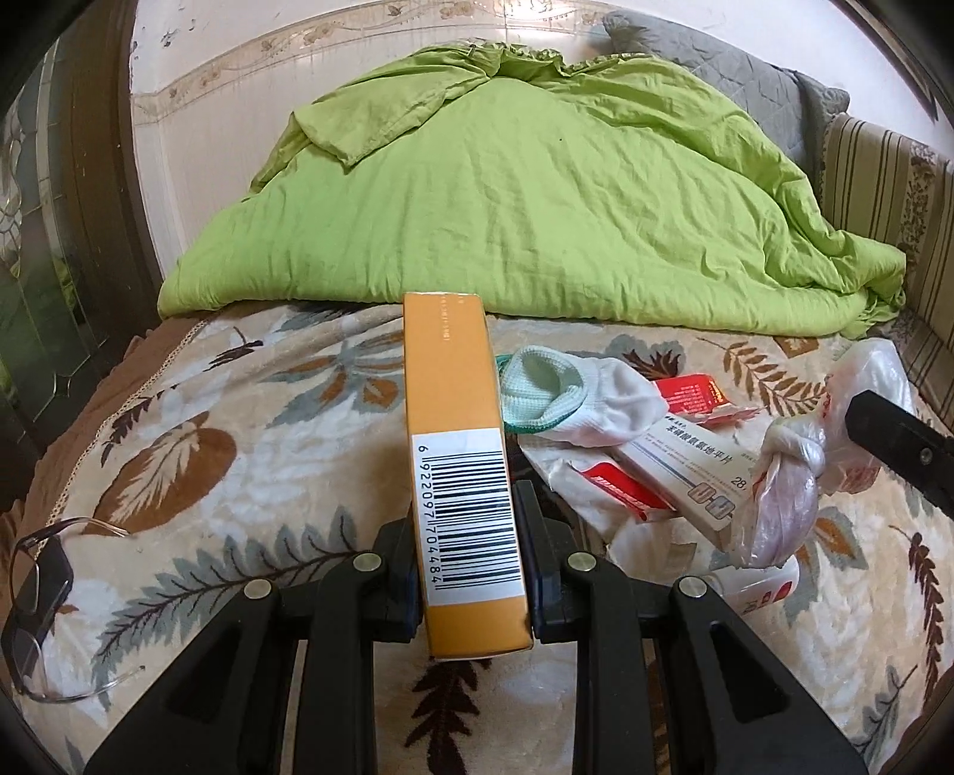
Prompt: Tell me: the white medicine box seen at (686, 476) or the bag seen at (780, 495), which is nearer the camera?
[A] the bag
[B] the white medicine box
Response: A

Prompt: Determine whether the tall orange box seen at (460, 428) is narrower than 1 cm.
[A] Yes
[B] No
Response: B

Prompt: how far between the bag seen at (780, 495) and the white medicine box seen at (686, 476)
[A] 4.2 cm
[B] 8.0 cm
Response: B

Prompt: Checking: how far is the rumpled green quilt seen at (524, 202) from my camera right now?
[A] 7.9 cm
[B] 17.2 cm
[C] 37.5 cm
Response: C

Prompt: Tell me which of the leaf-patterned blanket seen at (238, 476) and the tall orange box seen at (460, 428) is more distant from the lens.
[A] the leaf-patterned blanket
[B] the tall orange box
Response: A

